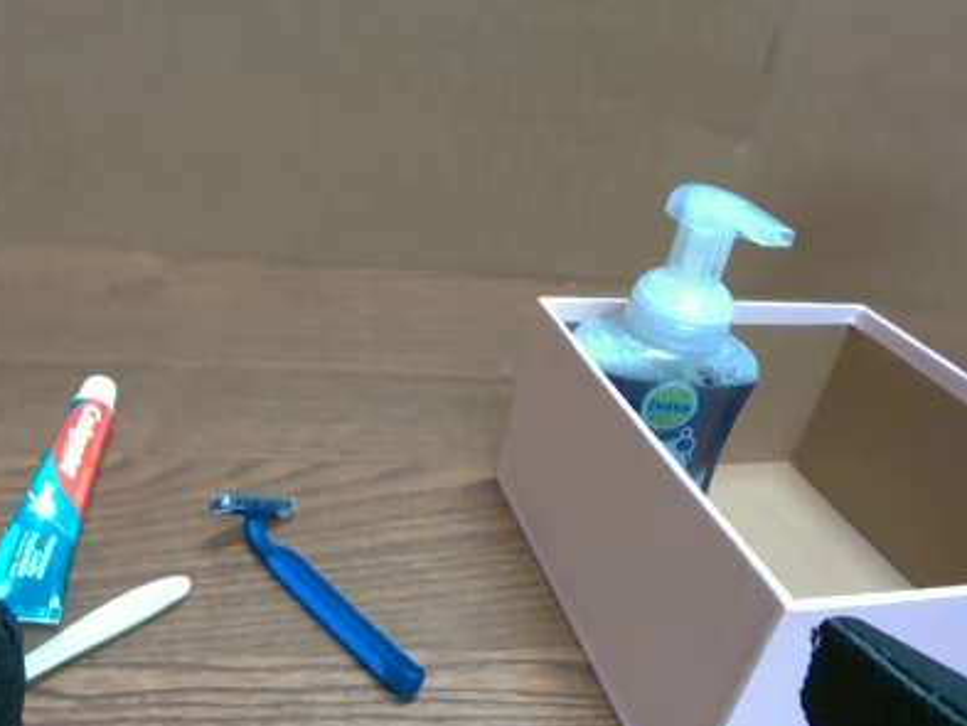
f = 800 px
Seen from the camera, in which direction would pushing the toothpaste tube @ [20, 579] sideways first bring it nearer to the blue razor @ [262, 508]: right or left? right
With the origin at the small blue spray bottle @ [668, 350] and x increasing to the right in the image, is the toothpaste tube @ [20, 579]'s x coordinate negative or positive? negative
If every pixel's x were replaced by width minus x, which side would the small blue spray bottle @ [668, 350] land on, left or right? left
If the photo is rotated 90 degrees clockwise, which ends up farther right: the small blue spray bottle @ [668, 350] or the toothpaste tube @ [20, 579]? the small blue spray bottle
